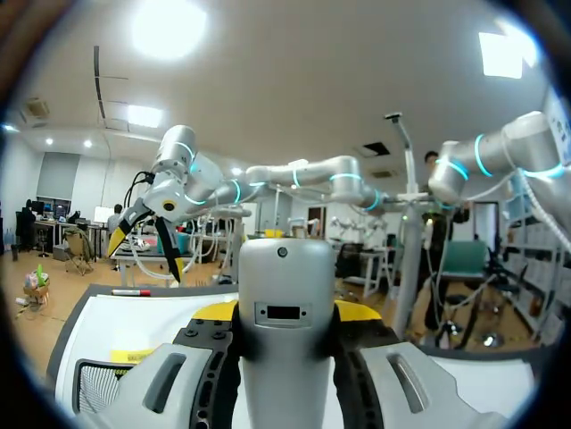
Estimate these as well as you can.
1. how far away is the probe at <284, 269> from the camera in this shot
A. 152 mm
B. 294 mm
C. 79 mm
C
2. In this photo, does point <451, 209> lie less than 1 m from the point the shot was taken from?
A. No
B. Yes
B
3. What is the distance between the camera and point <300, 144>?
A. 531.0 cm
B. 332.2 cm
B
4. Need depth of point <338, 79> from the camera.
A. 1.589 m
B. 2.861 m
A
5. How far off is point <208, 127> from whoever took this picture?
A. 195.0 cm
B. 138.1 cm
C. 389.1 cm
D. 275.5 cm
D
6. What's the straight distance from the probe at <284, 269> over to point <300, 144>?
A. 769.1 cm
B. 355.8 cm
B
